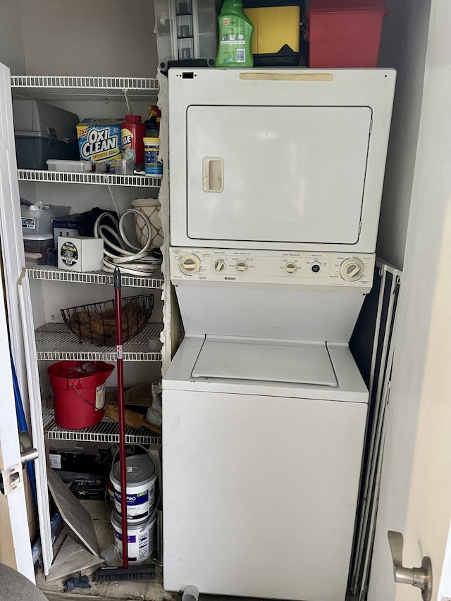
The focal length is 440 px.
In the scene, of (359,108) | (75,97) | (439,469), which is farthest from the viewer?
(75,97)

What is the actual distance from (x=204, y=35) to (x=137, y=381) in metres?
1.68

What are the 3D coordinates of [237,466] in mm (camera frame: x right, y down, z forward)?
(42, 603, 1582)

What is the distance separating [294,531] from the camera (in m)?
1.61

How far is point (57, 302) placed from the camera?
2.34 meters

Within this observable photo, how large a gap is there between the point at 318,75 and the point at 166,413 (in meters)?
1.27

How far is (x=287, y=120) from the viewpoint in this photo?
1.47 m

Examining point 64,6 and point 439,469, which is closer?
point 439,469

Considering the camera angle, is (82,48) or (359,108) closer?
(359,108)

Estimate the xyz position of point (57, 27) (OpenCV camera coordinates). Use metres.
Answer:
(-0.79, -1.28, 2.05)

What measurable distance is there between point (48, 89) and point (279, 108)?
0.99m

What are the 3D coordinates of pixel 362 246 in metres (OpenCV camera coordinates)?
(0.48, -0.19, 1.54)

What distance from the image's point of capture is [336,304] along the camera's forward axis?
1.67m

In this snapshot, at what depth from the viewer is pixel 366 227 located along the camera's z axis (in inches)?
60.1

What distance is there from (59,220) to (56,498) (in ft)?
4.00

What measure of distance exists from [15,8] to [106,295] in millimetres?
1397

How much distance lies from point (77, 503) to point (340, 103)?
2097 mm

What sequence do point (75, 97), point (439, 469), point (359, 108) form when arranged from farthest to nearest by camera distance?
point (75, 97) → point (359, 108) → point (439, 469)

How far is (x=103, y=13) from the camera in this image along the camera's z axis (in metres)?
2.03

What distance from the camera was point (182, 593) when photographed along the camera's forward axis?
1.76m

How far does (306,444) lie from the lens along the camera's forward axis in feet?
5.04

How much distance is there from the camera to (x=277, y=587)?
5.47 ft

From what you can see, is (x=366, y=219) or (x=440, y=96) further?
(x=366, y=219)
